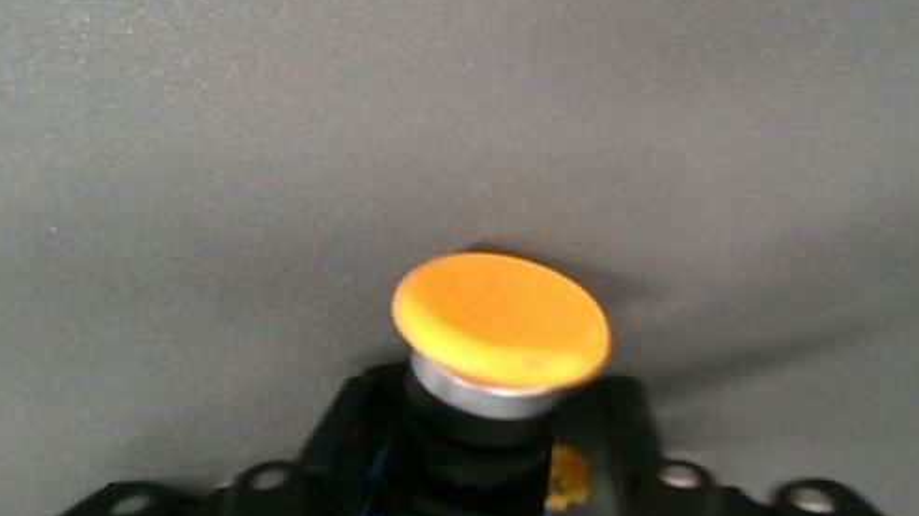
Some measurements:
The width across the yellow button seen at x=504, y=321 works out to 3.8 cm.
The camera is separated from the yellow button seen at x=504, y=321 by 12.7 cm.
